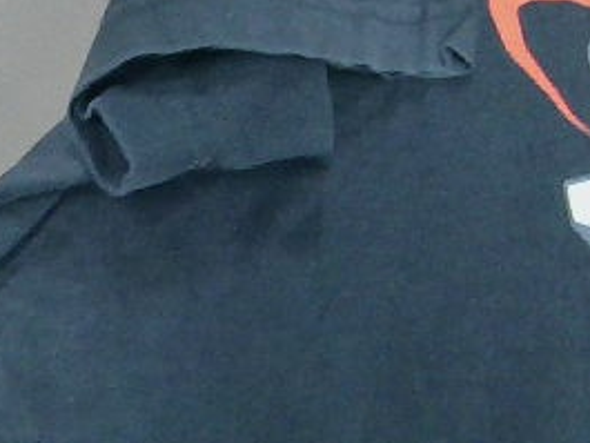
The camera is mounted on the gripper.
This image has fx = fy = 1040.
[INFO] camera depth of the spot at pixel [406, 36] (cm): 33.2
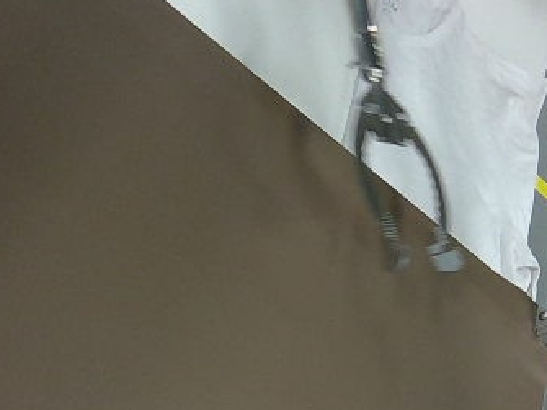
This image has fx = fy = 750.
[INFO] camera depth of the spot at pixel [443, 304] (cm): 58.4
